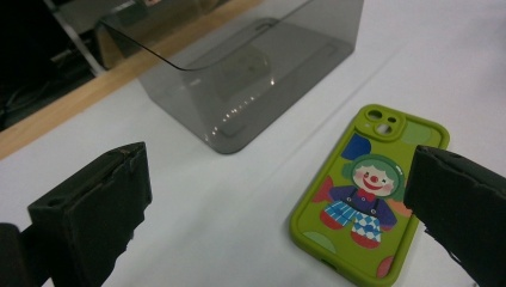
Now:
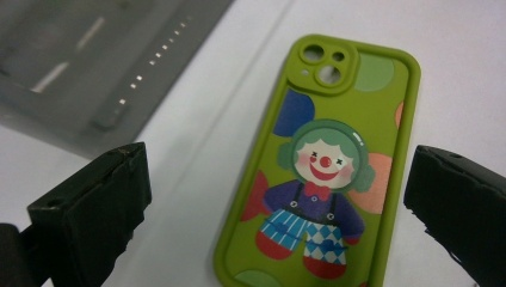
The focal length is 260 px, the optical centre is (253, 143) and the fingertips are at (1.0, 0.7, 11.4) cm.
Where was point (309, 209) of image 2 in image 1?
[359, 204]
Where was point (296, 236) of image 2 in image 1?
[348, 218]
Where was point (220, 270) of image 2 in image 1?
[293, 227]
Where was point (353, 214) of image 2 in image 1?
[389, 213]
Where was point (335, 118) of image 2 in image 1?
[385, 155]
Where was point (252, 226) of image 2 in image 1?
[319, 206]
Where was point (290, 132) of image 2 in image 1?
[352, 157]
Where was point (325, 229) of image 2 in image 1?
[368, 218]
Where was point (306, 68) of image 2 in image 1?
[368, 123]
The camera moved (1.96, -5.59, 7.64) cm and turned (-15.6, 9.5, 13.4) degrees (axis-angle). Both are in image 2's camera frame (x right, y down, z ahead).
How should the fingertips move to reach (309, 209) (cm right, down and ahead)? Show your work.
In image 1: (359, 204)
Lens distortion: small
Without the rotation = (359, 204) rotated by (15.6, -9.5, -13.4) degrees = (313, 112)
Disparity in y = 112 - 209 = -97 px
Pixels from centre = 112 - 143 = -31 px
Depth = (focal length * move down - pixels from centre * move ahead) / disparity = (260 * (-5.59) - (-31) * 7.64) / (-97) = (-1453.4 - (-236.84)) / (-97) = -1216.56 / (-97) = 12.5 cm
Right of the camera = (x - centre x) * depth / focal length = (309 - 253) * 12.5 / 260 = 2.7 cm
Down from the camera = (y - centre y) * depth / focal length = (209 - 143) * 12.5 / 260 = 3.2 cm
From the fingertips = (right, down, depth) - fingertips = (2.7, 3.2, 12.5) - (1.0, 0.7, 11.4) = (1.7, 2.5, 1.1) cm
If I closed now, would that point be between the fingertips? no
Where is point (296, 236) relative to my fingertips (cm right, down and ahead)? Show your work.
In image 1: (348, 218)
Lens distortion: small
Without the rotation = (348, 218) rotated by (15.6, -9.5, -13.4) degrees = (305, 127)
Disparity in y = 127 - 236 = -109 px
Pixels from centre = 127 - 143 = -16 px
Depth = (focal length * move down - pixels from centre * move ahead) / disparity = (260 * (-5.59) - (-16) * 7.64) / (-109) = (-1453.4 - (-122.24)) / (-109) = -1331.16 / (-109) = 12.2 cm
Right of the camera = (x - centre x) * depth / focal length = (296 - 253) * 12.2 / 260 = 2.0 cm
Down from the camera = (y - centre y) * depth / focal length = (236 - 143) * 12.2 / 260 = 4.4 cm
From the fingertips = (right, down, depth) - fingertips = (2.0, 4.4, 12.2) - (1.0, 0.7, 11.4) = (1.0, 3.7, 0.8) cm
If I closed now, would that point be between the fingertips? no
